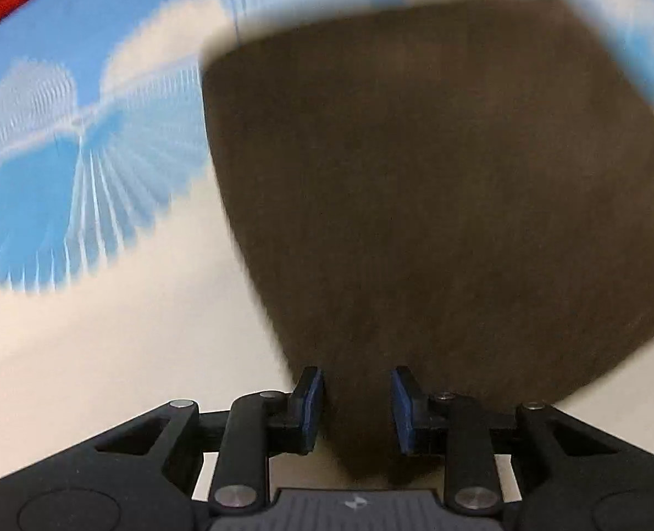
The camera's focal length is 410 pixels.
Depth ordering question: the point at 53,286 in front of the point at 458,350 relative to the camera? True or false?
False.
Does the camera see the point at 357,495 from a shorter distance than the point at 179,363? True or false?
True.
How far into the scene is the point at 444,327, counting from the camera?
17.6 cm.
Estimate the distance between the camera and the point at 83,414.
19.0 cm.
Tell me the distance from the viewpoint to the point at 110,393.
19.6 cm.
